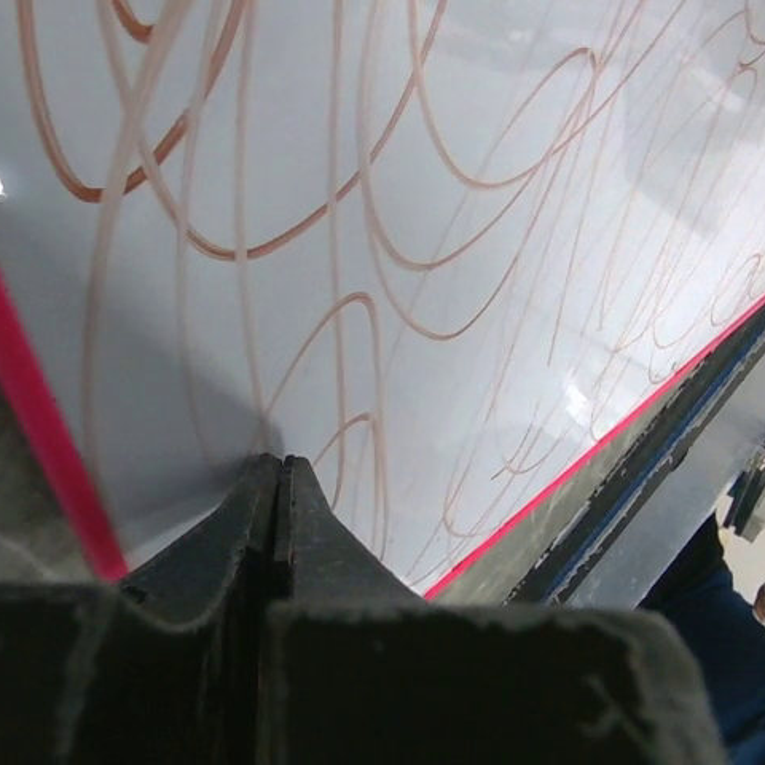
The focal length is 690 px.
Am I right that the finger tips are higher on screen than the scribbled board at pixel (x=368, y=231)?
No.
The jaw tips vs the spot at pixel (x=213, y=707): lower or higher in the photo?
The jaw tips are higher in the photo.
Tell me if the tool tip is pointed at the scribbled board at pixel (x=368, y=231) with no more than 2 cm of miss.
no
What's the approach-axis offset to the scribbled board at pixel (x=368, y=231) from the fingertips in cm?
Close to 2.6 cm.
